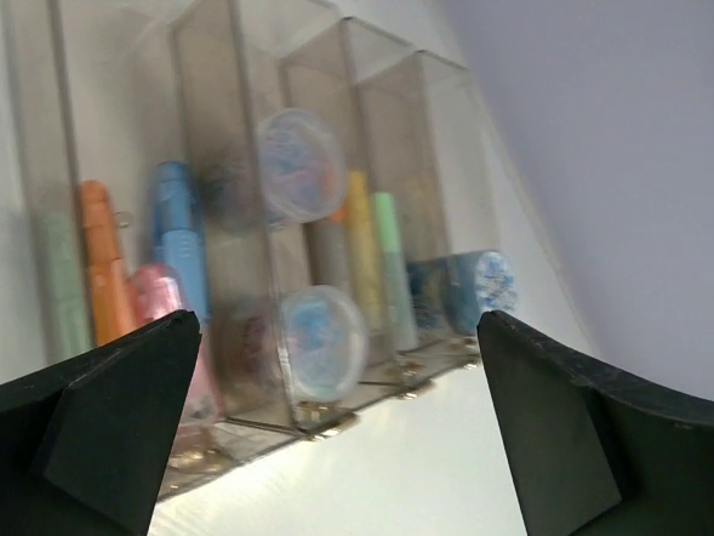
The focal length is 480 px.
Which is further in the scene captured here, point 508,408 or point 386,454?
point 386,454

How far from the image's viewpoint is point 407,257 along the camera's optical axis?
1.160ft

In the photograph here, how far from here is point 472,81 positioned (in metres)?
0.551

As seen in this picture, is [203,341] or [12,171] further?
[203,341]

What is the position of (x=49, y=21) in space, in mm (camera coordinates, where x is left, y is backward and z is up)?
(140, -213, 112)

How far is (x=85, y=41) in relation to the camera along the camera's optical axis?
0.734 feet

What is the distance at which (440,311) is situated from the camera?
0.348 m

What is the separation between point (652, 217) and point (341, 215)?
0.446 meters

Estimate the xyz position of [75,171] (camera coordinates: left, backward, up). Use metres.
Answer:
(0.127, -0.212, 0.043)

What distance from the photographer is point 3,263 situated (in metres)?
0.189

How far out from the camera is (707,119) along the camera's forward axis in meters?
0.476

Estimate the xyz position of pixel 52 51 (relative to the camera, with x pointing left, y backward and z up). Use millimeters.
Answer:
(138, -212, 98)

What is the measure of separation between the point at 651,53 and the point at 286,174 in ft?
1.399

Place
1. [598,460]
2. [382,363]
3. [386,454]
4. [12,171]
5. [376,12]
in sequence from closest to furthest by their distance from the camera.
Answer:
[598,460]
[12,171]
[382,363]
[386,454]
[376,12]

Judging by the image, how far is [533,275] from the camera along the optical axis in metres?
0.585

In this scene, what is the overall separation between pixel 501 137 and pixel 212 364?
467mm

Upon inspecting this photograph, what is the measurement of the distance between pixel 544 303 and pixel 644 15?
1.067ft

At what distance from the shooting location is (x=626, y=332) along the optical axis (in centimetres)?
70.2

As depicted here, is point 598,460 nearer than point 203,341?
Yes

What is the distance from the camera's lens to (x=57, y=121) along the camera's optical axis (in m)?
0.210

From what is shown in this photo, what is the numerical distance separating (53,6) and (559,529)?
0.276 m

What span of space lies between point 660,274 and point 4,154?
0.689 meters

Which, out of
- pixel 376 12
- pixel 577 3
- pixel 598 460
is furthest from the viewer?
pixel 577 3
